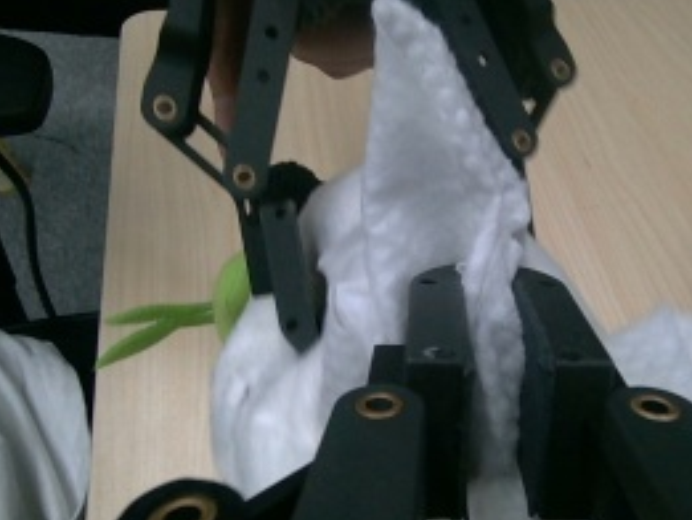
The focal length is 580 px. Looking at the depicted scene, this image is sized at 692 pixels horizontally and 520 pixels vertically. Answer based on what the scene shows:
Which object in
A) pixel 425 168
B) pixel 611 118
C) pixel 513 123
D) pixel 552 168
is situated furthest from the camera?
pixel 611 118

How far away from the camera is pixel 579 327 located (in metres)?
0.074

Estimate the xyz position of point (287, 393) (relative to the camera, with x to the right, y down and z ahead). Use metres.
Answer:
(-0.012, 0.028, 0.123)

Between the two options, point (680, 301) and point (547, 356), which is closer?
point (547, 356)

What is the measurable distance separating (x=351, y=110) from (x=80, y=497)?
32.9 cm

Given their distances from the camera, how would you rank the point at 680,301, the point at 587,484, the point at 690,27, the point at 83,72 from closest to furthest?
the point at 587,484 → the point at 680,301 → the point at 690,27 → the point at 83,72

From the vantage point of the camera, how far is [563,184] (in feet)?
1.362

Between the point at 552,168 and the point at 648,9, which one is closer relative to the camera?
the point at 552,168

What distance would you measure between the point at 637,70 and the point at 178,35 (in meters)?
0.483

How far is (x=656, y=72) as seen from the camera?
49.2 centimetres

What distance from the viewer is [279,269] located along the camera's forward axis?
0.447 ft

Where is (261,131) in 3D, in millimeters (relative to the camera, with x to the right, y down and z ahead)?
(-19, -30, 140)

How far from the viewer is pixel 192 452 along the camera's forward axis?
30.9 centimetres

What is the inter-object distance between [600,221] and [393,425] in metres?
0.380

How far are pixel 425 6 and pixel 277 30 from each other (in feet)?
0.124

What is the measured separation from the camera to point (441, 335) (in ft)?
0.238

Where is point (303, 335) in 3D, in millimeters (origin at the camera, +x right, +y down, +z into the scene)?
(-9, 17, 131)

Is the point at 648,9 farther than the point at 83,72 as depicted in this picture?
No

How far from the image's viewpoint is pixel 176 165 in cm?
42.6

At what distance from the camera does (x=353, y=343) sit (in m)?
0.101

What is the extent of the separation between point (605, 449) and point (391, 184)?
0.052 metres

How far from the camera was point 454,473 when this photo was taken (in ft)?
0.231

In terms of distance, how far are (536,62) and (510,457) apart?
109mm
